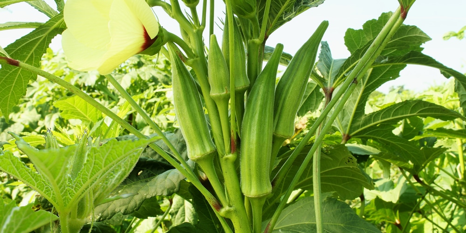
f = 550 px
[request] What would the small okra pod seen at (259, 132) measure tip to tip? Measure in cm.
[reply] It comes to about 13.0 centimetres.
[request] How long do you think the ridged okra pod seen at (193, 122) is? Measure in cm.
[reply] Roughly 14.5 centimetres.
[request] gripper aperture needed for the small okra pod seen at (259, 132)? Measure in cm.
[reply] It measures about 2.5 centimetres.
